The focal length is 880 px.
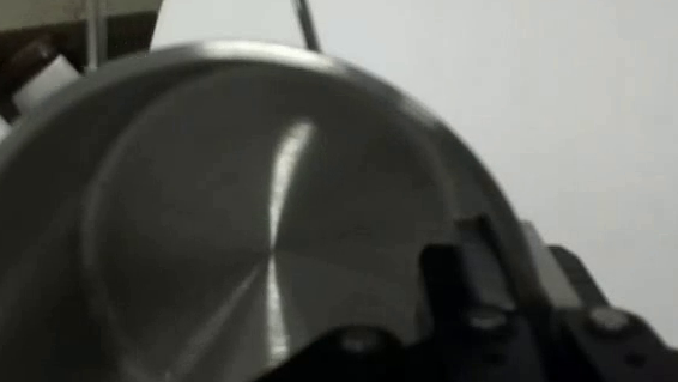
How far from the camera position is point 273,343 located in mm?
203

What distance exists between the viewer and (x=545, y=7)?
0.372 metres

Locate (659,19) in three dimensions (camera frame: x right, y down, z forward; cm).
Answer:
(13.1, -7.0, 36.1)

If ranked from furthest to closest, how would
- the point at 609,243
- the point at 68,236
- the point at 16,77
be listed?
the point at 16,77
the point at 609,243
the point at 68,236

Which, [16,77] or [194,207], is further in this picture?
[16,77]

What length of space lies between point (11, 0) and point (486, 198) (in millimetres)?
1207

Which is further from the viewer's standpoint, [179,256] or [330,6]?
[330,6]

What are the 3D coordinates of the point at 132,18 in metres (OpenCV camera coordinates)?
(-0.223, -0.186, 0.943)

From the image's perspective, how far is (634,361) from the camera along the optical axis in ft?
0.393

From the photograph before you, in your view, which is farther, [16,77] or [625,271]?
[16,77]

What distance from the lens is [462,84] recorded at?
1.267 feet

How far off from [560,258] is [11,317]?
0.107 metres

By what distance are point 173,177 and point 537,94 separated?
22.7cm

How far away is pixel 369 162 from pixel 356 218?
0.014 metres

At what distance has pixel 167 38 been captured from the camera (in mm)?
420

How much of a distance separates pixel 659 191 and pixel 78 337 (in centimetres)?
26.6

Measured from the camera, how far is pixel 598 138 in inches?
14.80

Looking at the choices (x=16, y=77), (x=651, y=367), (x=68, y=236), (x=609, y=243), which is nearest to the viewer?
(x=651, y=367)

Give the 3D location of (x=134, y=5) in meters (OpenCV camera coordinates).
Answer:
(-0.274, -0.249, 1.172)

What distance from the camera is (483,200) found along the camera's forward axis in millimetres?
166

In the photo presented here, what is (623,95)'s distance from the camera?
370 millimetres

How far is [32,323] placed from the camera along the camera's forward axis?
18.1 cm

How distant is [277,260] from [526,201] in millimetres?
212
